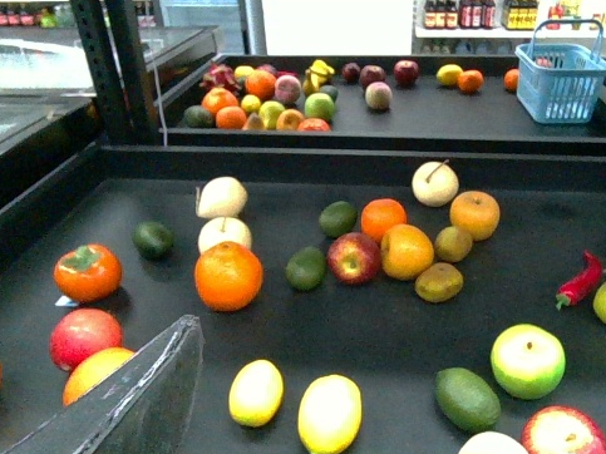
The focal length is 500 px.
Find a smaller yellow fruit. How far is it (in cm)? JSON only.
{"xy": [256, 393], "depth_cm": 55.0}
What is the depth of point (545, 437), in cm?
47.6
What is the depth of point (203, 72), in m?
1.578
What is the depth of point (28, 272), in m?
0.801
